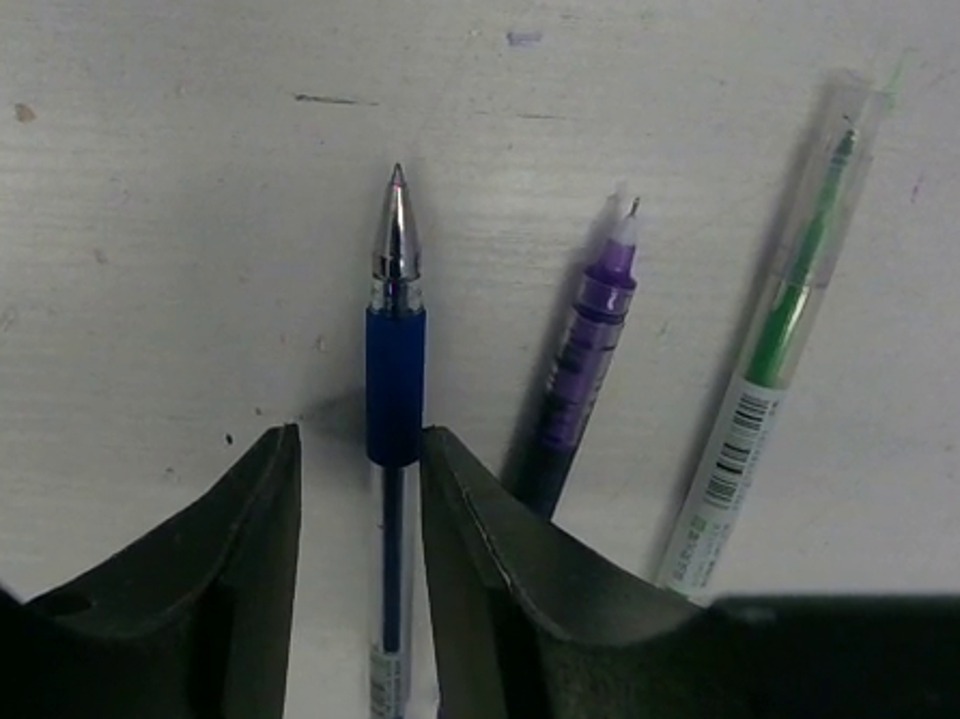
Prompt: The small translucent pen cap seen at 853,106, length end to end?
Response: Roughly 36 mm

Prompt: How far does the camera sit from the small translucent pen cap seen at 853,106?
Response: Roughly 140 mm

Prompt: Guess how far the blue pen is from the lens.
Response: Roughly 145 mm

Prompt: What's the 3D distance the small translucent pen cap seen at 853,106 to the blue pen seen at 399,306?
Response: Roughly 83 mm

